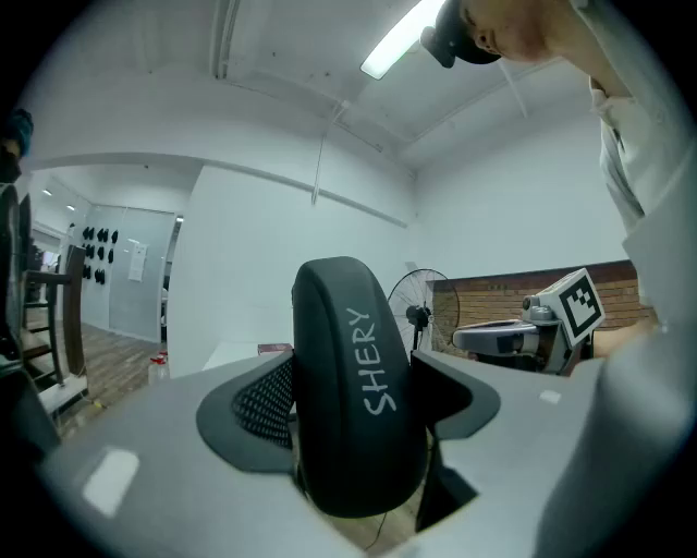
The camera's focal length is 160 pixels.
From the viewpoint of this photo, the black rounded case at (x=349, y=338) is 10cm away.
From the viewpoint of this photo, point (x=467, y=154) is 145cm away.
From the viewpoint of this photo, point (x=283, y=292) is 121cm away.
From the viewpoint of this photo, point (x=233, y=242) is 104cm away.
